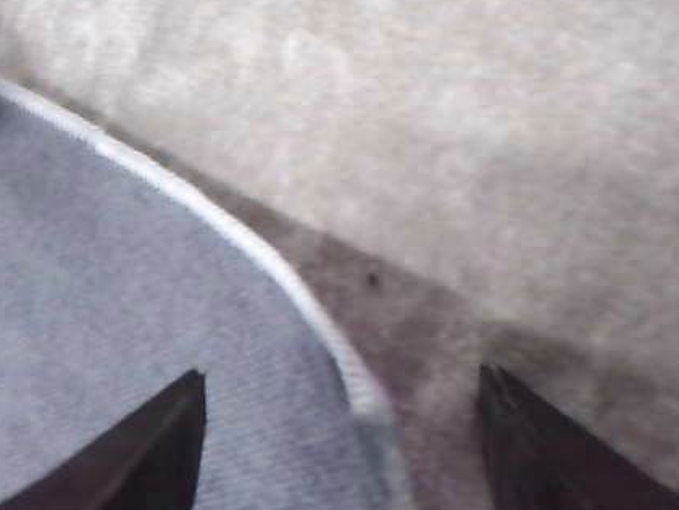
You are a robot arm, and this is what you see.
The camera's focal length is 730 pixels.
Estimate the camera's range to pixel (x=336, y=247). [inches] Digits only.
5.9
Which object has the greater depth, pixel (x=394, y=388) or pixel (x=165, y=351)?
pixel (x=165, y=351)
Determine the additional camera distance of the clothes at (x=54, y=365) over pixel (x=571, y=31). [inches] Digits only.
3.0
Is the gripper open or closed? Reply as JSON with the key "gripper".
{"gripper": "open"}
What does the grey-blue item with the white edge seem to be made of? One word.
Fabric
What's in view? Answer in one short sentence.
A grey-blue cloth with a white edge lies on a mottled beige surface, with two dark gripper fingers at the bottom.
